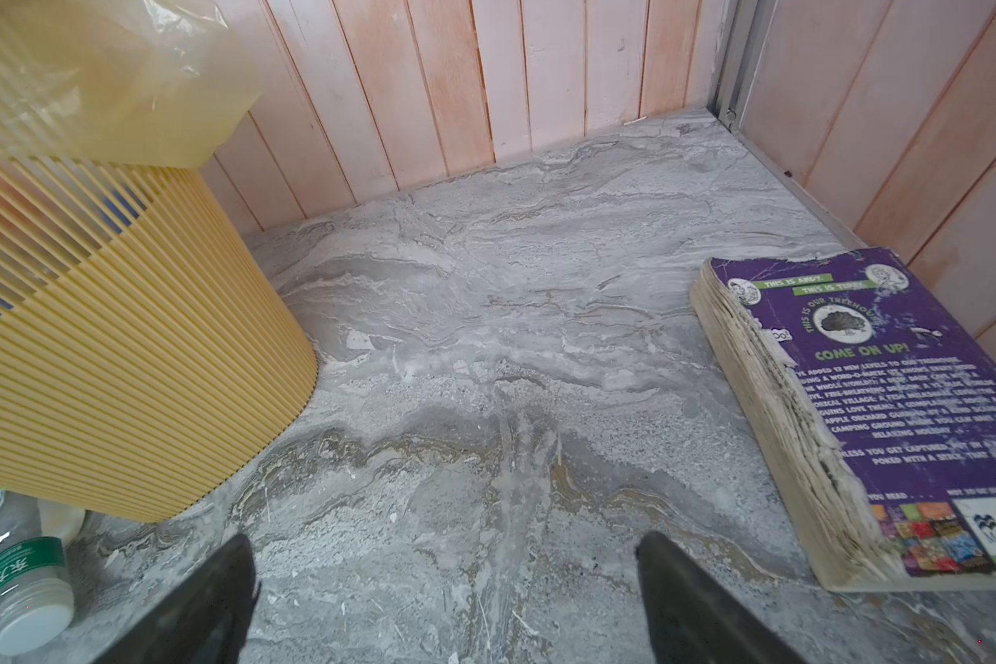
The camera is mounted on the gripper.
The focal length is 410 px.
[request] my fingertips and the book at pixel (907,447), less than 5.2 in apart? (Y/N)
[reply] N
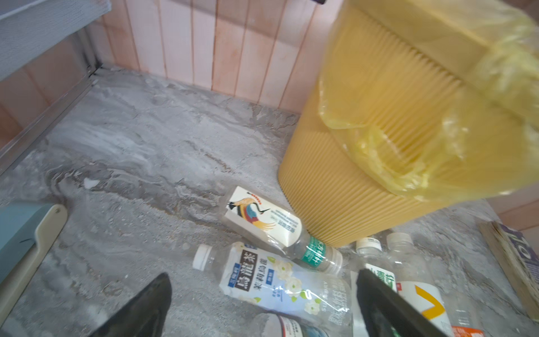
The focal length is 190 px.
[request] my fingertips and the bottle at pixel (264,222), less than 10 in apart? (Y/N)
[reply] Y
